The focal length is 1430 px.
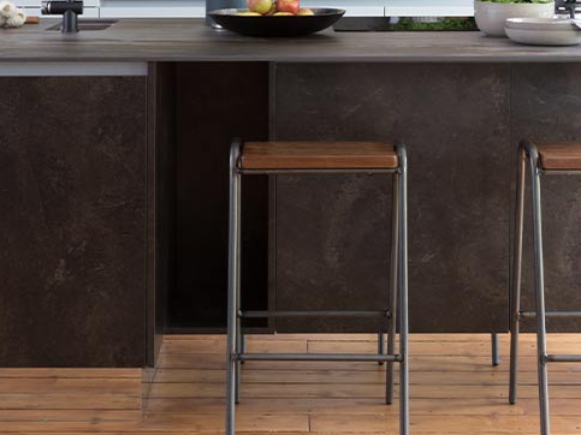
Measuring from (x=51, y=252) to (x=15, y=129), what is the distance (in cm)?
32

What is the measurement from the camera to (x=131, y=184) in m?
3.52

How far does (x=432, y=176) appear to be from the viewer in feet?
12.2

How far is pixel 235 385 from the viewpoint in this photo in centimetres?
361

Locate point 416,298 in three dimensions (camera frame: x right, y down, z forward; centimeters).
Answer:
(33, 21, 375)

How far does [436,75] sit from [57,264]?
1.07 metres

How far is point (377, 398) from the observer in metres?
3.84

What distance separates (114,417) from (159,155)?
2.24 ft

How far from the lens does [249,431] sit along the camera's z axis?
354 cm

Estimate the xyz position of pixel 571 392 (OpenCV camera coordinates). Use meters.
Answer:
(0.76, 0.47, 3.92)

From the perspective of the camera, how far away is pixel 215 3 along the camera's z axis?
15.0ft

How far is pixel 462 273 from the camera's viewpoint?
3.75m

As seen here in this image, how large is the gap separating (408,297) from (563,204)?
0.46 metres

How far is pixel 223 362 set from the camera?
13.6ft

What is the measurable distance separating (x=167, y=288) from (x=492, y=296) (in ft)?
2.99

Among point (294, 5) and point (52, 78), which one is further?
point (294, 5)

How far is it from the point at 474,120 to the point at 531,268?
17.9 inches

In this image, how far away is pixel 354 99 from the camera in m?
3.67

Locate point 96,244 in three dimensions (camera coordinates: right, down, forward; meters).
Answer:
(-0.48, 0.07, 3.53)
